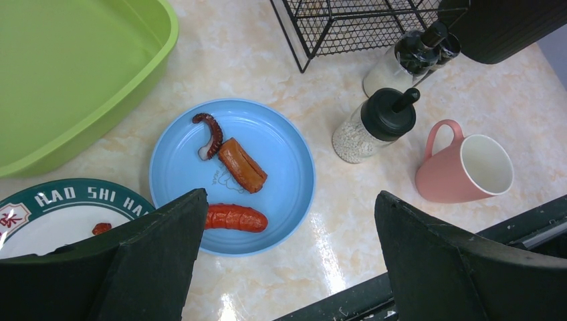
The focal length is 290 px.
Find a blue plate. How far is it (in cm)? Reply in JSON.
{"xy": [270, 140], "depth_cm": 39.8}
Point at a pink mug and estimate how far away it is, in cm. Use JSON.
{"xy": [465, 174], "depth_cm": 34.6}
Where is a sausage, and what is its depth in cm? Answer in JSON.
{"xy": [231, 217], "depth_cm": 32.8}
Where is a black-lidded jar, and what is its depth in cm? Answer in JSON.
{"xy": [380, 120], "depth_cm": 32.9}
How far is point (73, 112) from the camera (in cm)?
34.6
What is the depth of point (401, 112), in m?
0.337
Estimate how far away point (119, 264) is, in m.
0.073
